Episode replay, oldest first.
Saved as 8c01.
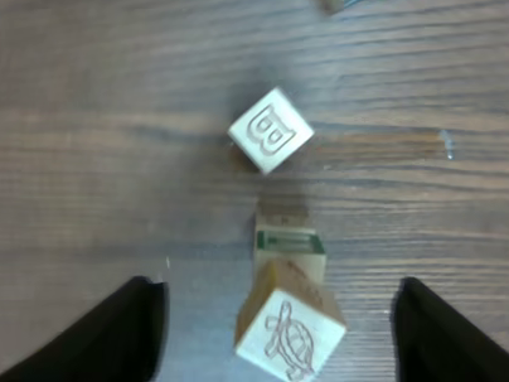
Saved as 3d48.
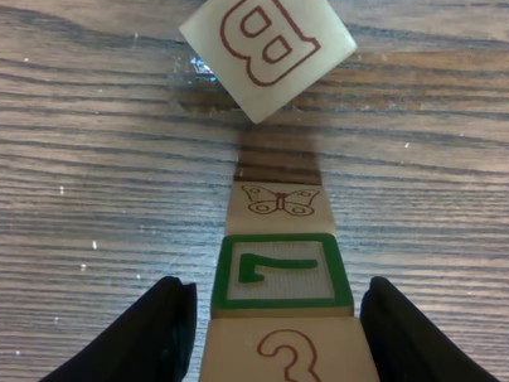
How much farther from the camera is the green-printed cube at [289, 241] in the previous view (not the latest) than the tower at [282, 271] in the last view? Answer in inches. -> 3.5 inches
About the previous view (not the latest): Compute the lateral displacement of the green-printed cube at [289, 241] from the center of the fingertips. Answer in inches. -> right: 0.4 inches
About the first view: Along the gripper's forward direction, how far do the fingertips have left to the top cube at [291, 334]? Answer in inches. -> 1.2 inches
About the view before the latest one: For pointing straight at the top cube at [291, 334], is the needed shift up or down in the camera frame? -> down
